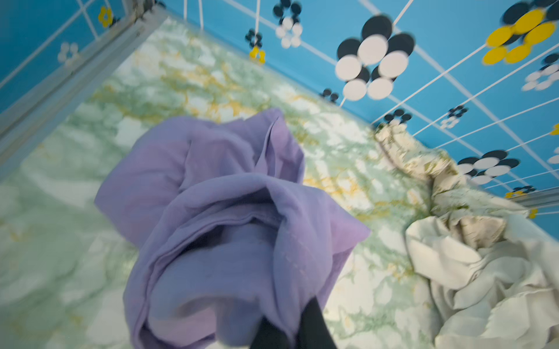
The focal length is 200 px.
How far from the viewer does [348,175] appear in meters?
0.413

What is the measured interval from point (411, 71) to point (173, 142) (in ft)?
1.537

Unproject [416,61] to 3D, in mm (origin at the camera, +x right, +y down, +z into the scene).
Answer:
(256, -193, 401)

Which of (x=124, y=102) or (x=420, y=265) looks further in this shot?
(x=420, y=265)

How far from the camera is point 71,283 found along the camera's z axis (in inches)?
7.82

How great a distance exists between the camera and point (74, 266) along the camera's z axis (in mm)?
204

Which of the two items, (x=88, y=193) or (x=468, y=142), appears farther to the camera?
(x=468, y=142)

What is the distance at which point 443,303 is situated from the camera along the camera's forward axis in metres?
0.361

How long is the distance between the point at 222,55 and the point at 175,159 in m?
0.256

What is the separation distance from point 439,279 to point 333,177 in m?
0.263

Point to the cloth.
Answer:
(230, 211)

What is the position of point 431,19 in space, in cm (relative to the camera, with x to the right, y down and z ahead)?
(24.6, -23.4, 34.2)

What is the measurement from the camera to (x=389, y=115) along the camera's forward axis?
0.518 metres

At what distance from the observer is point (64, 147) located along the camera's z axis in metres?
0.239

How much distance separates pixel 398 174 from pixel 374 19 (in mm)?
319

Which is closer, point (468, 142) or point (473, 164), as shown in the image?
point (468, 142)

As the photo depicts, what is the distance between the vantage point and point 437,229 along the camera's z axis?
415 mm

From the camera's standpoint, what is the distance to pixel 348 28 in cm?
37.7
